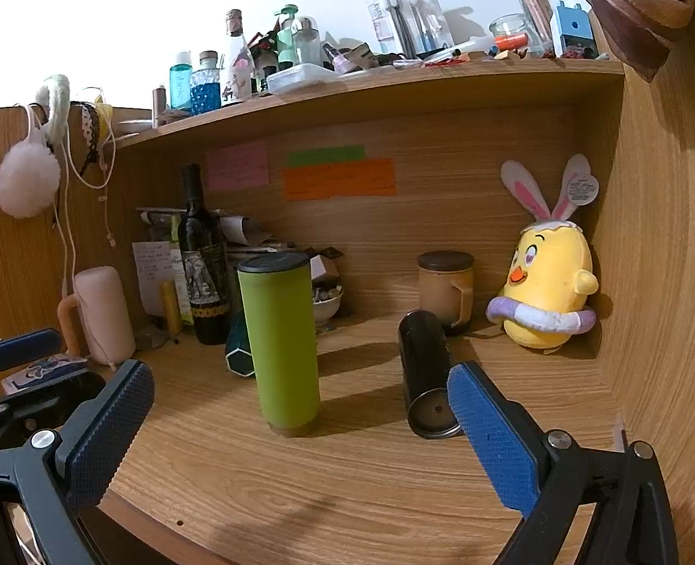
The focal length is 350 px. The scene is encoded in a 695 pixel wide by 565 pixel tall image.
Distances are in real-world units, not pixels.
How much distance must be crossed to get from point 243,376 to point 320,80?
38.1 cm

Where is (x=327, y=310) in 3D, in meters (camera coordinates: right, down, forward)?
(-0.034, 0.047, 0.585)

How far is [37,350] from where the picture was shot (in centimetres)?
15.6

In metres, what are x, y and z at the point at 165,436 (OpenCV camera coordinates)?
(-0.192, 0.173, 0.318)

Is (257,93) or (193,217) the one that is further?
(193,217)

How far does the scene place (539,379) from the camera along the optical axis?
38.5 cm

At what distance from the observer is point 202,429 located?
339 millimetres

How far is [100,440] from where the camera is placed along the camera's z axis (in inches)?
2.58

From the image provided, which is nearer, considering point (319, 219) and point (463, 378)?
point (463, 378)

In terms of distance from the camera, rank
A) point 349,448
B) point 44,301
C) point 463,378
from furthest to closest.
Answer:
point 44,301, point 349,448, point 463,378

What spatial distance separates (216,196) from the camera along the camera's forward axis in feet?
2.229

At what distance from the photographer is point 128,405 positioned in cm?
8.3

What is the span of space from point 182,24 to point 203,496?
0.898 meters

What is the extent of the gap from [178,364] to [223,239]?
0.214 meters

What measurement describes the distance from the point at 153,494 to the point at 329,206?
1.705 feet

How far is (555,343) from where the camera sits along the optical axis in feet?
1.336

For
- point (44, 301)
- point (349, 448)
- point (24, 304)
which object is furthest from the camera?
point (44, 301)

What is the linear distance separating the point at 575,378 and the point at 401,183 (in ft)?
1.323

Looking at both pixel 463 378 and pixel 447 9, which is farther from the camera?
pixel 447 9

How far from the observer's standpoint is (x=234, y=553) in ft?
0.630

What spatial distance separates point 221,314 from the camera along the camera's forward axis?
1.770 ft

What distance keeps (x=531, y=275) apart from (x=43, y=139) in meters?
0.728

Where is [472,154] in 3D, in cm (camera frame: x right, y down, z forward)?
(20.7, -20.2, 51.4)
